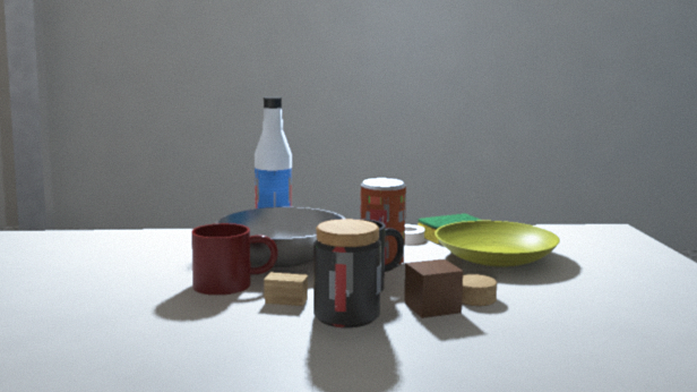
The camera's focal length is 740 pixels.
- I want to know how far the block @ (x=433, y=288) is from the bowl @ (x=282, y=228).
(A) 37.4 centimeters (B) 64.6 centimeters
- A
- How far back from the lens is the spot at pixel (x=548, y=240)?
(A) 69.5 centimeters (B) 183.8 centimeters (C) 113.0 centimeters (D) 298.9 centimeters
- C
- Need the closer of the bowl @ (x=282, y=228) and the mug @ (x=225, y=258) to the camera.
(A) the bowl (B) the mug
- B
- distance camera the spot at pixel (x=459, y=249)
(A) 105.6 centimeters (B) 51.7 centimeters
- A
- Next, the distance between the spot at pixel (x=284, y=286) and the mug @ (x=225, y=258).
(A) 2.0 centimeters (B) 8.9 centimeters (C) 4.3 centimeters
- B
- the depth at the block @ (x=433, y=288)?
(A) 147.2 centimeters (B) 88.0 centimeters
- B
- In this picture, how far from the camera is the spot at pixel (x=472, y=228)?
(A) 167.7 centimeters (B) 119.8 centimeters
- B
